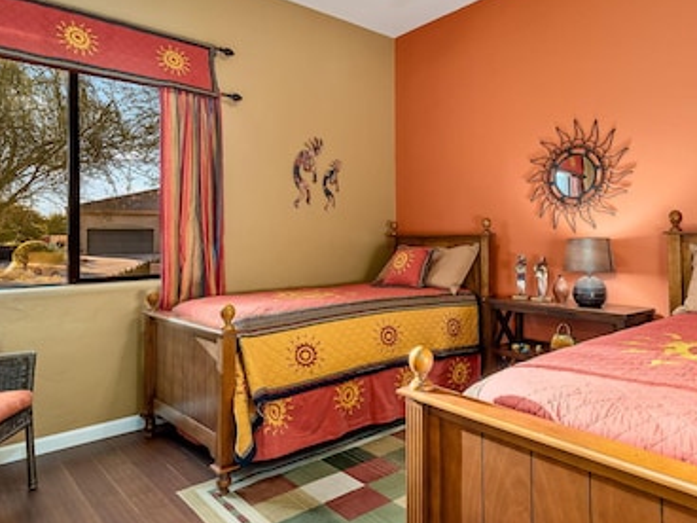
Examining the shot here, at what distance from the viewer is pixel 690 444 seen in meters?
1.02

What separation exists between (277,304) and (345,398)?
0.65 m

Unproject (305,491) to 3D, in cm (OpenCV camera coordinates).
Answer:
(-18, 106, 252)

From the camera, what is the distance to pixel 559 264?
11.2 feet

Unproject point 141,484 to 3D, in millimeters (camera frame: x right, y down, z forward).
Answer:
(-976, 1061, 2705)

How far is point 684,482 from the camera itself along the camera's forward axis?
91cm

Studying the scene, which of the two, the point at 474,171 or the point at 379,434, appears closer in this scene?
the point at 379,434

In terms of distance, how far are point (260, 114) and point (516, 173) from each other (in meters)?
1.94

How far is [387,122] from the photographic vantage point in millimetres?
4640

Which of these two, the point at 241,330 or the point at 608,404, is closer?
the point at 608,404

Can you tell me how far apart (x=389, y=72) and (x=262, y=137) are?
153 centimetres

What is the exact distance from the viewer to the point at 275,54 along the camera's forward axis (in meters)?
3.92

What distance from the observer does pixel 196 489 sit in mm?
2610

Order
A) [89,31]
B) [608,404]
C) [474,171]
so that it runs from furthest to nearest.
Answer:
[474,171]
[89,31]
[608,404]

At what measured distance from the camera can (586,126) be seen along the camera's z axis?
10.5 feet

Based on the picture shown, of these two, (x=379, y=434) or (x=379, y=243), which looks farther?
(x=379, y=243)

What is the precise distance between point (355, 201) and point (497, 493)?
3.32 metres

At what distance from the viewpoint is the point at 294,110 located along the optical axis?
13.2 ft

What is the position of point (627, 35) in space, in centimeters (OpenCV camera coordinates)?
(173, -141, 294)

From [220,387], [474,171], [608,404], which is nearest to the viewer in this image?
[608,404]

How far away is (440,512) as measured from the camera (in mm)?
1502

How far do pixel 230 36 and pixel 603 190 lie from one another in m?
2.77

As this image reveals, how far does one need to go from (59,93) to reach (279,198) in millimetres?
1488
